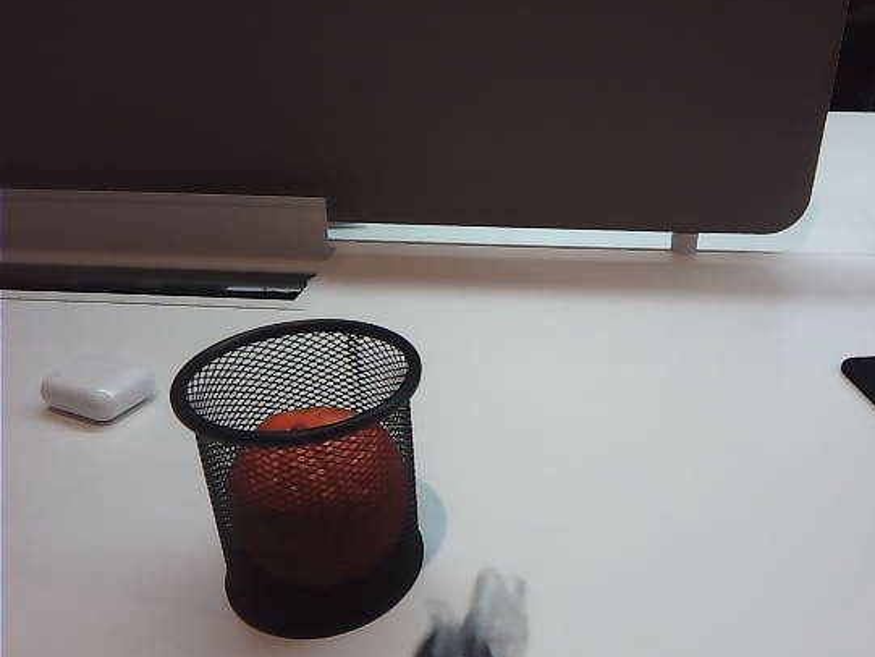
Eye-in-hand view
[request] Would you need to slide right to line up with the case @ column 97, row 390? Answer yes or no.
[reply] No.
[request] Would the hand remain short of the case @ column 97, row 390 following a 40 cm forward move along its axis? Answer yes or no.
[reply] No.
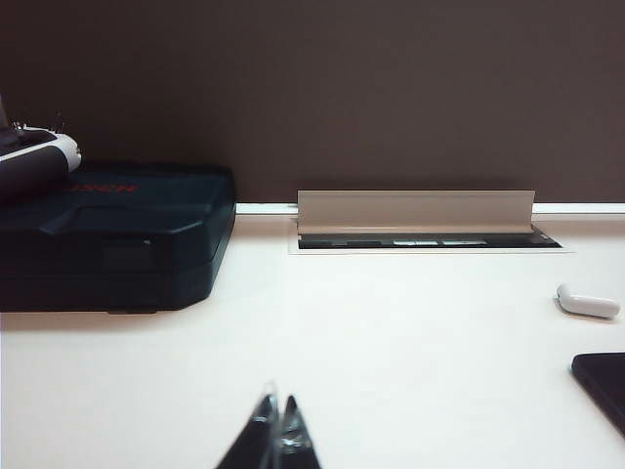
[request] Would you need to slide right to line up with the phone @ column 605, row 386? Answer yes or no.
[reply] Yes.
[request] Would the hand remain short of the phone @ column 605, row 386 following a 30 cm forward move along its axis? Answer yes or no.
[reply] No.
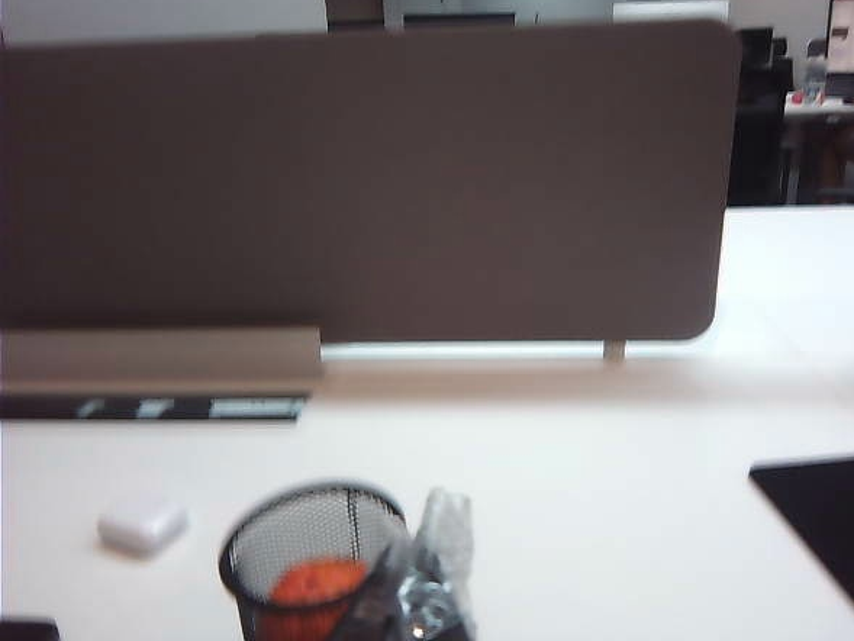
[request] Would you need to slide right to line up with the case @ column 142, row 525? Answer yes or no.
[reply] No.
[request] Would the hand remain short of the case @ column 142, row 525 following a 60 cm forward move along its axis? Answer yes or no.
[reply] No.
